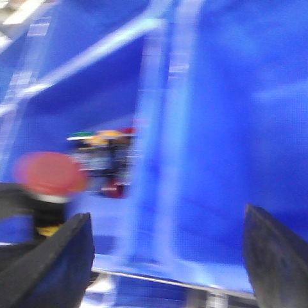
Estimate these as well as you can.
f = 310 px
hmm, the red button at pixel x=48, y=174... left of my hand or right? Format: JSON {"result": "left"}
How far to go forward till I'm level with the red button at pixel x=48, y=174? In inches, please. Format: JSON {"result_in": 3.1}
